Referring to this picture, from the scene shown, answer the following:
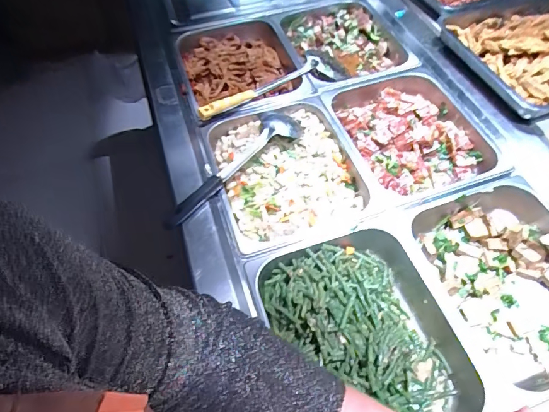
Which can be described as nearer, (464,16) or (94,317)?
(94,317)

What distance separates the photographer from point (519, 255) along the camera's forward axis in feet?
2.12

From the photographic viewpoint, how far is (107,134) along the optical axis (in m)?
1.93

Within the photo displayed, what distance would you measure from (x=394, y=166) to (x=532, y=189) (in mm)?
238

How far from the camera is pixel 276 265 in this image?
0.64 metres

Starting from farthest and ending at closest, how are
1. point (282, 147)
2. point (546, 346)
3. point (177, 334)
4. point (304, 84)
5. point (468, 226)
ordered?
point (304, 84) > point (282, 147) > point (468, 226) > point (546, 346) > point (177, 334)

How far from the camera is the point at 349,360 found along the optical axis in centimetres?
53.1

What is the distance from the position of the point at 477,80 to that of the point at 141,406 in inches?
34.91

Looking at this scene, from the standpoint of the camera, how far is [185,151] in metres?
0.78

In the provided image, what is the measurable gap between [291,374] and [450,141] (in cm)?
63.1

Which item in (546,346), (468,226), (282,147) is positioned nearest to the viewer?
(546,346)

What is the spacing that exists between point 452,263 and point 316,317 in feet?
0.88

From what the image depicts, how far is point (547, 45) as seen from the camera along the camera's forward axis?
0.79 metres

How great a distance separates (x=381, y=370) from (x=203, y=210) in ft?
1.21

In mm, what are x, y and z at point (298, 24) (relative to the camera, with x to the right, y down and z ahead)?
(63, -475, 1043)

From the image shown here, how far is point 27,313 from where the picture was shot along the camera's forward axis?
0.18 m

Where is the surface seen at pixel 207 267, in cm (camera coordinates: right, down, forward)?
(-10.6, 9.7, 62.4)

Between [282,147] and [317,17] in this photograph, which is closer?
[282,147]

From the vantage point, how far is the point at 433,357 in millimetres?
578

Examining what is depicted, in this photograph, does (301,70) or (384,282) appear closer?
(384,282)

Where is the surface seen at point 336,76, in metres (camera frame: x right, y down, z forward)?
(0.142, -0.294, 0.899)

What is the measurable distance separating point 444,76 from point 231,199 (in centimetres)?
55.3

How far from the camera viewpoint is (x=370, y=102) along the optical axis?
87.7 centimetres
